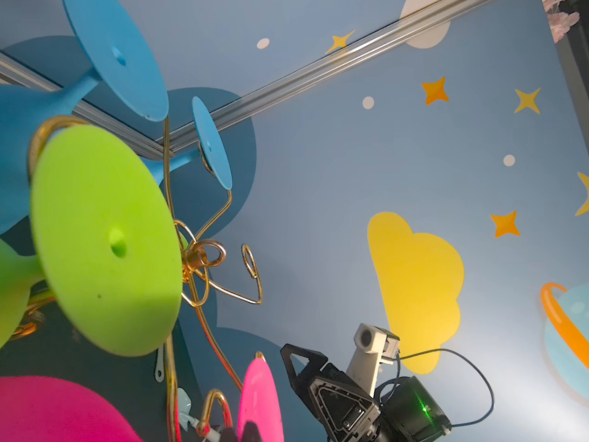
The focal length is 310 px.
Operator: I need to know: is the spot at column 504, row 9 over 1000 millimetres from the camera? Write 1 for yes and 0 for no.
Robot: 0
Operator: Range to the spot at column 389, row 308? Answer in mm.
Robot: 769
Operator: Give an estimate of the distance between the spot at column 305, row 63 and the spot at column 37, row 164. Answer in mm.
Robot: 733
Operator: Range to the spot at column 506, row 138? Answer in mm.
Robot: 761
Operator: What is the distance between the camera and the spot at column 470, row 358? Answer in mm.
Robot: 756
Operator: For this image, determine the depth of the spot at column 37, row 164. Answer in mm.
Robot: 74
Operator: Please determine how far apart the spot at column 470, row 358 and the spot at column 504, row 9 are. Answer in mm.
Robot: 684
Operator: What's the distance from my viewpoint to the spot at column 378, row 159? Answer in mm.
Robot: 776
